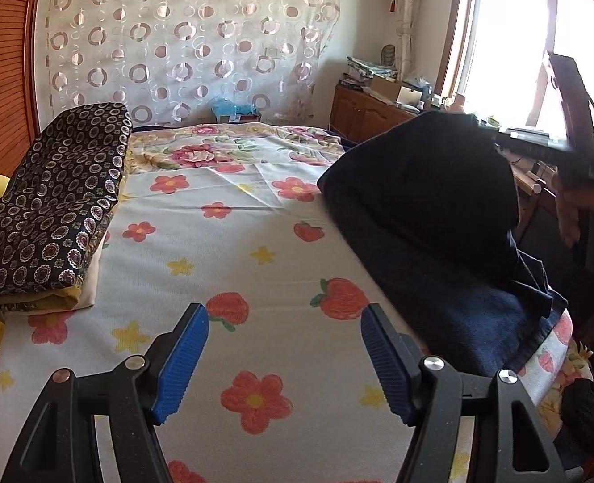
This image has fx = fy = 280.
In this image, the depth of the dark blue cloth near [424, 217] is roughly 29.4 centimeters.
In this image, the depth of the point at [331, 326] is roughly 21.2 centimeters.
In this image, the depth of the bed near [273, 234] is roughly 29.0 centimeters.
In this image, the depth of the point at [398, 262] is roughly 27.3 centimeters.
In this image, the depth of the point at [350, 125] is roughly 202.5 centimeters.
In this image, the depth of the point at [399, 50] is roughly 170.1 centimeters.
